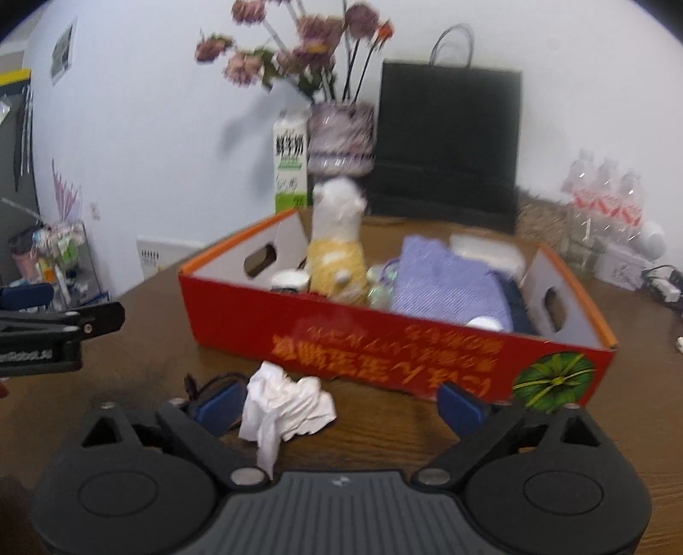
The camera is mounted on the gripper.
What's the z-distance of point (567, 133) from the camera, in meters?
About 0.443 meters.

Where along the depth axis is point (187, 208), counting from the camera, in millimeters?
About 906 millimeters.

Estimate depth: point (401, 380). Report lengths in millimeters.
About 209 millimeters.

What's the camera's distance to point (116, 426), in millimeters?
About 64 millimeters.

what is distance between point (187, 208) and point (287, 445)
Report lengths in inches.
About 37.5 inches.

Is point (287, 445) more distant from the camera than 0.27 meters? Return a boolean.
False

